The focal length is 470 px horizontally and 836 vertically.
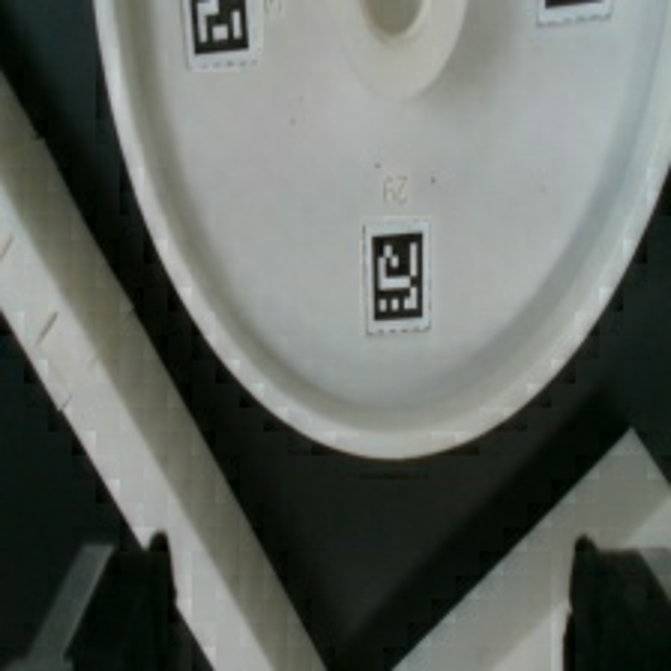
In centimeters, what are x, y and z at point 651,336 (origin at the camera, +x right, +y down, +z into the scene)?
(12.7, 0.2, 19.3)

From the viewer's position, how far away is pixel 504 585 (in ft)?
0.686

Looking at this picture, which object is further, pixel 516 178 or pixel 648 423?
pixel 648 423

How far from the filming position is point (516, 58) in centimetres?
16.9

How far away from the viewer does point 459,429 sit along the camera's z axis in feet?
0.589

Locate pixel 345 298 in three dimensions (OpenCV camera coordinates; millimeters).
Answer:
(2, -7, 186)

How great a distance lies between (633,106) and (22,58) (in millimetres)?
225

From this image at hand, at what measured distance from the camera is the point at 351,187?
179mm

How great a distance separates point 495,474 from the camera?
0.207 m

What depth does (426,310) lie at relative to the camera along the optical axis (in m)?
0.186

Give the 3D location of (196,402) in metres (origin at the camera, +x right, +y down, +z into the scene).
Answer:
(-0.062, 0.018, 0.205)

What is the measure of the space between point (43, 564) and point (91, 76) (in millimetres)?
132

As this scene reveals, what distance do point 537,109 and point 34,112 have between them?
189mm

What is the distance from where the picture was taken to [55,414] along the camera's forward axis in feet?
0.678

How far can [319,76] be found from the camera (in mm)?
172

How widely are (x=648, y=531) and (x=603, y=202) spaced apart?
0.075 metres

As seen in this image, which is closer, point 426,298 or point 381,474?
point 426,298

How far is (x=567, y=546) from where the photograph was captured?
0.657ft

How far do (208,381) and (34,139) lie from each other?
3.26 inches

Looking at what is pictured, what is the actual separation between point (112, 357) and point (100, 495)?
5.6cm
